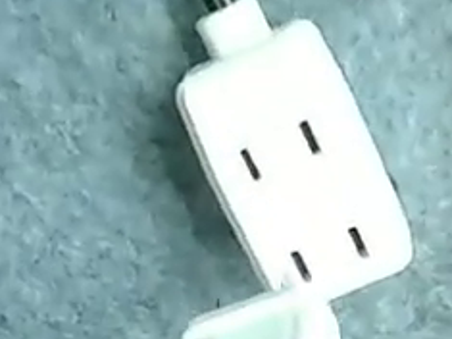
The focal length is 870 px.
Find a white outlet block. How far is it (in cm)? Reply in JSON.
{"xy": [295, 174], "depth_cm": 15.7}
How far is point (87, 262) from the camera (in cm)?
18.6
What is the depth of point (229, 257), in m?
0.185
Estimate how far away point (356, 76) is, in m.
0.169
